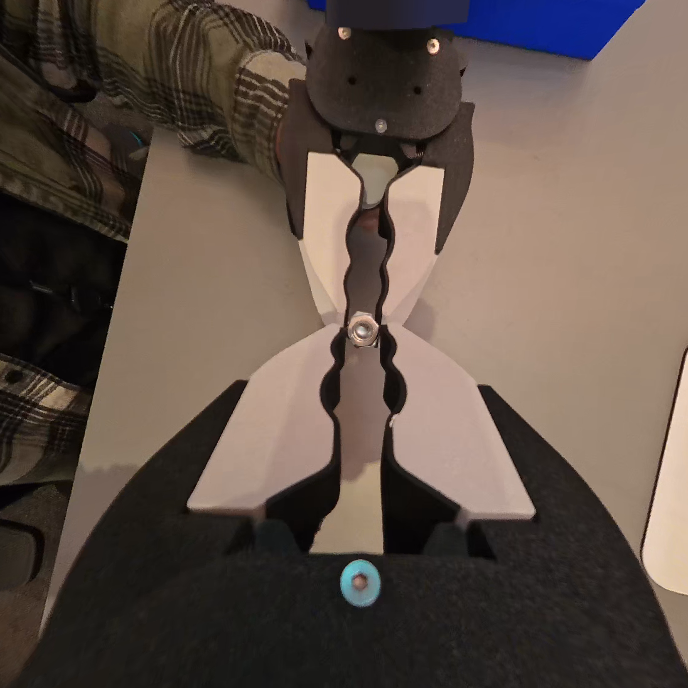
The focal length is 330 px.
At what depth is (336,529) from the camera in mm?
304

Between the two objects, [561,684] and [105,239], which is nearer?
[561,684]

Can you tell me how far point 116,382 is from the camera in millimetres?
333

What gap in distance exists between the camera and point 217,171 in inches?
13.00

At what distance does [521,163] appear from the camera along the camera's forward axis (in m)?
0.297

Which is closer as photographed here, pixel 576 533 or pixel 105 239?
pixel 576 533

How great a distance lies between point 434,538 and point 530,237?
311mm

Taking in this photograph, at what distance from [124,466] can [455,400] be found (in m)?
0.355

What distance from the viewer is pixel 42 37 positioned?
27.6cm

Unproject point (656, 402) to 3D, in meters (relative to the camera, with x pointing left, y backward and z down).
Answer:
(-0.274, -0.276, 0.051)

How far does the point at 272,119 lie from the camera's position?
223 mm

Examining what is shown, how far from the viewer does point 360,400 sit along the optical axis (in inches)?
12.06

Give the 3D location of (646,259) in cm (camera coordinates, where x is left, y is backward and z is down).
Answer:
(-26.7, -28.1, -7.5)

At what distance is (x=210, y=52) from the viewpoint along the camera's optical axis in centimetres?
24.5

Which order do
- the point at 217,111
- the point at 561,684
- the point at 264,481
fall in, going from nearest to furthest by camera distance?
the point at 561,684 < the point at 264,481 < the point at 217,111

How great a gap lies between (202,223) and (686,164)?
44.0cm

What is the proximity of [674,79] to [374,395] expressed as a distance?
0.385m

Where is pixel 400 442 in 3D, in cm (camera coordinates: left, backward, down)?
(-1.3, -7.6, 2.3)

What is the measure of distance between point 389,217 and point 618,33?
33.4 centimetres

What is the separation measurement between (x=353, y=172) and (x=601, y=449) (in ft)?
1.005

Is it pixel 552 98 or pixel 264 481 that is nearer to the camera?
pixel 264 481

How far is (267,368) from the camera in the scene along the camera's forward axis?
101 millimetres

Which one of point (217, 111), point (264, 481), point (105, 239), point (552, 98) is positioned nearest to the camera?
point (264, 481)
